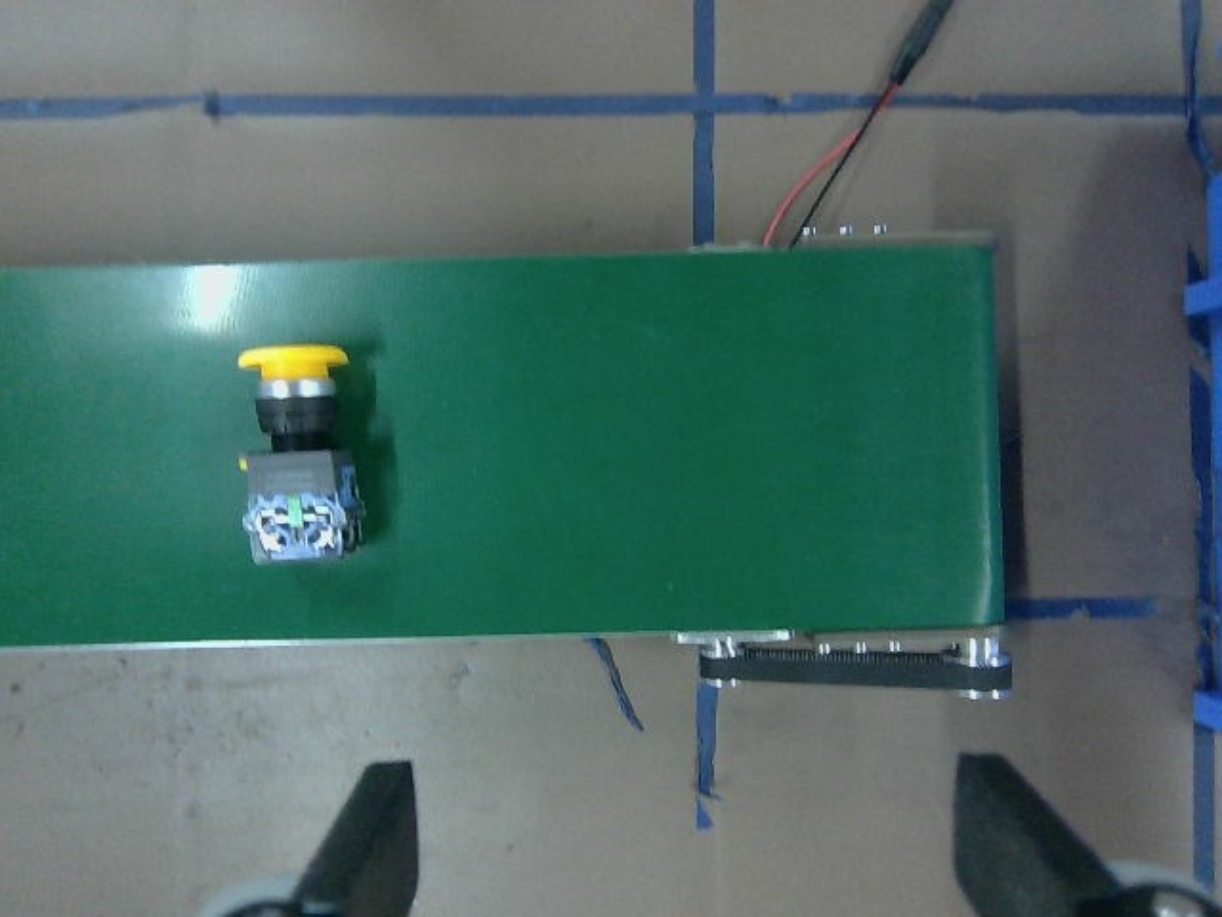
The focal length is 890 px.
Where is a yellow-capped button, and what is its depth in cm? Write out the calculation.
Position in the image: (294, 362)
Endpoints: (237, 364), (348, 360)
Apparent size = √((348 - 237)² + (364 - 360)²) = 111 px
True size ≈ 4.3 cm
Depth = focal length × true size / apparent size = 890 × 4.3 / 111 = 34.5 cm
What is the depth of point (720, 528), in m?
0.354
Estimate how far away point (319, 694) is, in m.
0.422
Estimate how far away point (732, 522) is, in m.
0.354
